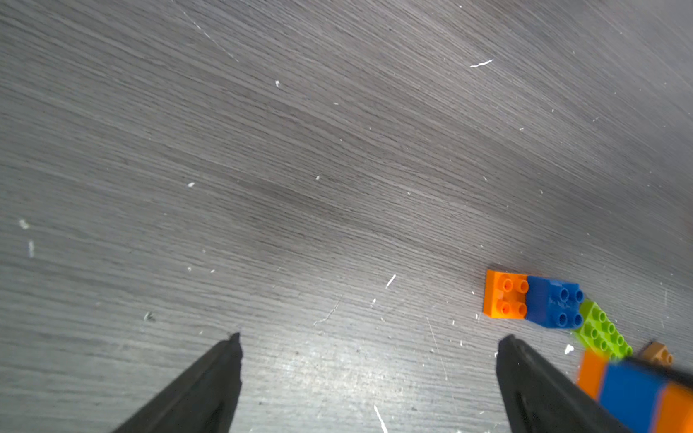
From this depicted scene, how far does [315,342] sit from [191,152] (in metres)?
0.123

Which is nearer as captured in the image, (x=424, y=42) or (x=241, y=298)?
(x=241, y=298)

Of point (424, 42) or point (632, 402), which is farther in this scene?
point (424, 42)

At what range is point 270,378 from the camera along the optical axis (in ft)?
0.541

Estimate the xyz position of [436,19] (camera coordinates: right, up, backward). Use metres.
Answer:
(0.069, 0.139, -0.198)

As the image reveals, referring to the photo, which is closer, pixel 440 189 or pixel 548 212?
pixel 440 189

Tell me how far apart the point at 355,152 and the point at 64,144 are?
0.145 meters

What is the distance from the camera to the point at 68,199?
138 mm

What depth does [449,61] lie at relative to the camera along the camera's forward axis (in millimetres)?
201

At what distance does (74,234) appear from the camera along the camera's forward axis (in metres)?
0.139

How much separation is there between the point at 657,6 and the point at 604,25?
10.9cm

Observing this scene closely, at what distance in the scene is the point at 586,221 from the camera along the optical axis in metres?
0.245

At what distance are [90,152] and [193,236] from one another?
5.9 centimetres

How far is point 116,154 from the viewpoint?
0.470 feet

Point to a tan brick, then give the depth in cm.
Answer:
(659, 352), 26.3 cm

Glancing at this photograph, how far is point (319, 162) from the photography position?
0.567ft

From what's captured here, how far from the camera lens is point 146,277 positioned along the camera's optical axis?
0.148 metres

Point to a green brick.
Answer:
(603, 333)

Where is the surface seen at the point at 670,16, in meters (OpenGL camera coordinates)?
(0.386, 0.223, -0.293)
